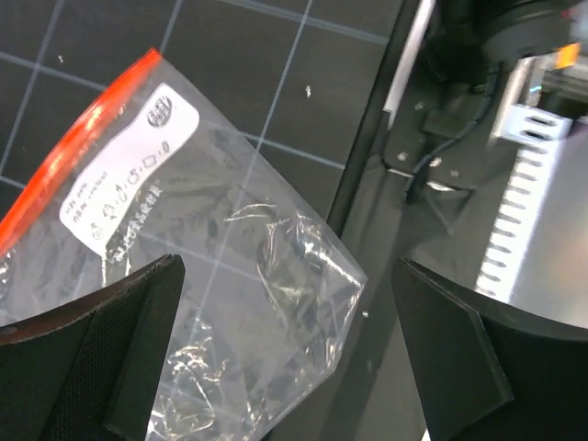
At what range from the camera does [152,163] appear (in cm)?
28.5

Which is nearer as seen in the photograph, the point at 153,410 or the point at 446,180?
the point at 446,180

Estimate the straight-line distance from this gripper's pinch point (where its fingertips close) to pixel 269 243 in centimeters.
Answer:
13.4

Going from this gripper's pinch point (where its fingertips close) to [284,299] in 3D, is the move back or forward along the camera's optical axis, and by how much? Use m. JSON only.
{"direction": "forward", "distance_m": 0.130}

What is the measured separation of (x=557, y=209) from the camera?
259 millimetres

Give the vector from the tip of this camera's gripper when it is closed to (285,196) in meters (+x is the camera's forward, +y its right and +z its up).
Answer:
(0.134, -0.004, 0.039)

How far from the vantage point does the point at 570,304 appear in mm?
257

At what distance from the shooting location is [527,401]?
0.218ft

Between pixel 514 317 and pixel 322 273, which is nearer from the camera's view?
pixel 514 317

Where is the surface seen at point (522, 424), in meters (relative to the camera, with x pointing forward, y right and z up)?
(0.071, 0.045, -0.040)

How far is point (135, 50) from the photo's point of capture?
0.30 meters

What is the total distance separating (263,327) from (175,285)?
5.97 inches

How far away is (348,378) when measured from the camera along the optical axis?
269 millimetres

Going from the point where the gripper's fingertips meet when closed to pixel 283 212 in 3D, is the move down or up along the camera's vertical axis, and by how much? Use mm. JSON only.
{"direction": "up", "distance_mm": 26}

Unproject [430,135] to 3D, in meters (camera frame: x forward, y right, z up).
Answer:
(0.264, 0.100, 0.064)

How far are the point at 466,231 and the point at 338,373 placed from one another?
142 millimetres

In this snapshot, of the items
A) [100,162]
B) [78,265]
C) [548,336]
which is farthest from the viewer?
[78,265]

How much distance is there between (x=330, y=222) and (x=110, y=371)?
0.674 feet

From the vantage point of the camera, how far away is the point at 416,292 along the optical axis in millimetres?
120

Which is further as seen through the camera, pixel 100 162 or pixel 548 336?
pixel 100 162

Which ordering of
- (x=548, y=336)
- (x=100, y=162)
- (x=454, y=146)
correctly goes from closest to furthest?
(x=548, y=336), (x=454, y=146), (x=100, y=162)

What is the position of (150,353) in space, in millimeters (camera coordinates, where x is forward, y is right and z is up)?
(115, -46, -42)

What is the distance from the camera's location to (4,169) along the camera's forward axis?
31.6 centimetres

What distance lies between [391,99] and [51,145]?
0.29 m

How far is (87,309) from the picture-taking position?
0.09 metres

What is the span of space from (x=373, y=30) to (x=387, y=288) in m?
0.20

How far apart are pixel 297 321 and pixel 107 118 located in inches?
9.10
